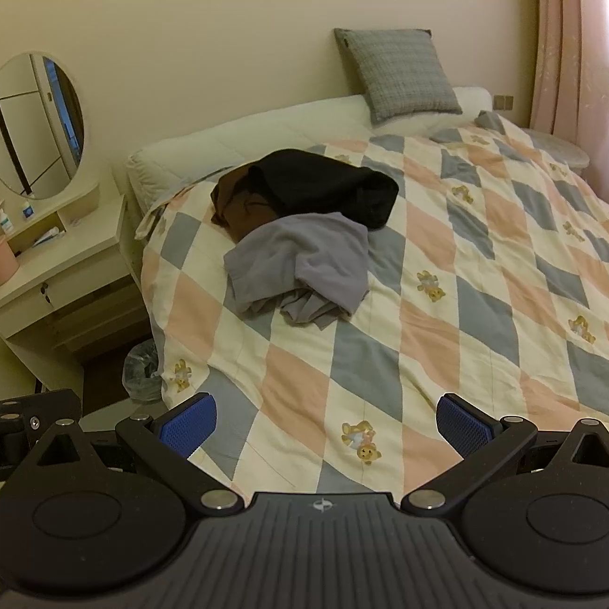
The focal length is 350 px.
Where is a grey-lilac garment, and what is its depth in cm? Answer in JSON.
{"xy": [307, 263], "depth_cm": 60.8}
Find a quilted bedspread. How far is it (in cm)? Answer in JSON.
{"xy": [518, 294], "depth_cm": 65.2}
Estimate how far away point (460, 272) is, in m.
0.70
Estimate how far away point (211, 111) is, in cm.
101.8
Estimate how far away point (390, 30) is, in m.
0.98
